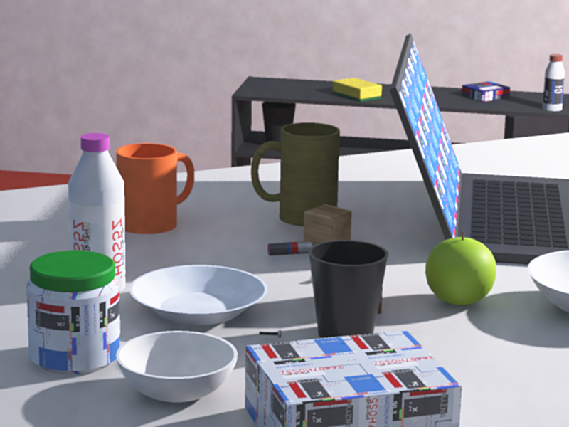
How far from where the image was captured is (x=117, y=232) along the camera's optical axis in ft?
5.083

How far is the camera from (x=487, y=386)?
1.356 metres

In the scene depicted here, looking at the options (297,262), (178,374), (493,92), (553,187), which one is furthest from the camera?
(493,92)

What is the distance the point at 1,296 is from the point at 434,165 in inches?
20.90

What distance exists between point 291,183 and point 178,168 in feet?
11.495

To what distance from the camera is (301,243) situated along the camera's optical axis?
1695mm

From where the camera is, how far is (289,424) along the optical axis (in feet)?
3.855

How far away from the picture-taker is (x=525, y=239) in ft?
5.667

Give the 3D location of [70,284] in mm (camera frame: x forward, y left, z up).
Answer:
(1333, 195, -64)

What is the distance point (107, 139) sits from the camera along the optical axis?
152.9 cm

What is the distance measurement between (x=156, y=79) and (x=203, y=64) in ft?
0.583

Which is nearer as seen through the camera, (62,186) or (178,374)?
(178,374)

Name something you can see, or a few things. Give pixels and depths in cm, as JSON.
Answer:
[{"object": "laptop", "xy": [477, 199], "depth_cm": 187.8}, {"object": "mug", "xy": [151, 186], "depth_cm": 174.1}]

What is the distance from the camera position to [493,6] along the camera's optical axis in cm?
492.3

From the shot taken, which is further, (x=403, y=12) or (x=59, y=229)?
(x=403, y=12)

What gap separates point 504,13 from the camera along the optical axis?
4925mm

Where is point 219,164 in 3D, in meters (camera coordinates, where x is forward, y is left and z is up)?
(5.240, 0.232, 0.176)

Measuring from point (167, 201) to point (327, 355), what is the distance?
540 mm
